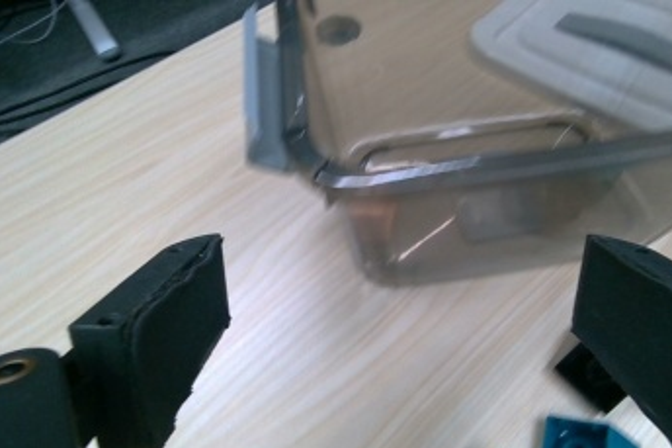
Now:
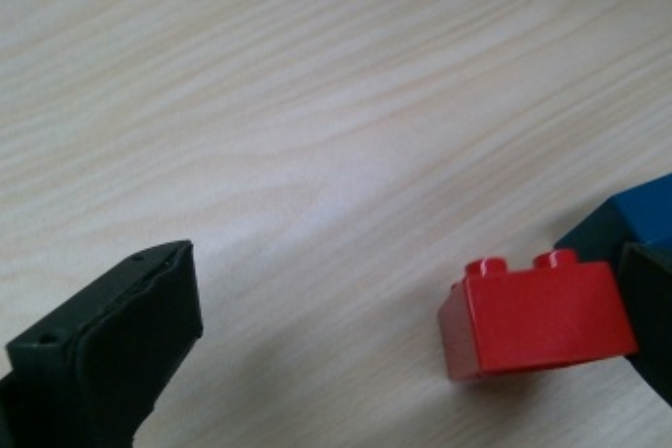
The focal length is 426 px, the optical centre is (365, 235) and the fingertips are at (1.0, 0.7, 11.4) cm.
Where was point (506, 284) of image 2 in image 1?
out of view
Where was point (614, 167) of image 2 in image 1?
[469, 427]
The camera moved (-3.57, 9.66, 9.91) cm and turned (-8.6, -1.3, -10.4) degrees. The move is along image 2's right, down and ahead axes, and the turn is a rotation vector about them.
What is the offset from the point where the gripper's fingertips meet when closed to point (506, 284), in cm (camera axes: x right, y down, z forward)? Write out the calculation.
Same point in image 1: out of view, so can't triangulate
Depth by eye ≈ 8.0 cm
Right of the camera = (x - centre x) * depth / focal length = (506 - 365) * 8.0 / 426 = 2.6 cm
Down from the camera = (y - centre y) * depth / focal length = (284 - 235) * 8.0 / 426 = 0.9 cm
Offset = (right, down, depth) - fingertips = (2.6, 0.9, 8.0) - (1.0, 0.7, 11.4) = (1.6, 0.2, -3.4) cm
Would the fingertips close on that exact spot? maybe
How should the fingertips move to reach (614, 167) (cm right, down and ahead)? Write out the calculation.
Same point in image 1: (469, 427)
Lens distortion: small
Corrected for the turn = (469, 427) rotated by (8.6, 1.3, 10.4) degrees = (444, 371)
Disparity in y = 371 - 167 = 204 px
Pixels from centre = 371 - 235 = 136 px
Depth = (focal length * move down - pixels from centre * move ahead) / disparity = (426 * 9.66 - 136 * 9.91) / 204 = (4115.16 - 1347.76) / 204 = 2767.4 / 204 = 13.6 cm
Right of the camera = (x - centre x) * depth / focal length = (614 - 365) * 13.6 / 426 = 7.9 cm
Down from the camera = (y - centre y) * depth / focal length = (167 - 235) * 13.6 / 426 = -2.2 cm
Offset = (right, down, depth) - fingertips = (7.9, -2.2, 13.6) - (1.0, 0.7, 11.4) = (6.9, -2.9, 2.2) cm
Would the fingertips close on that exact spot? no
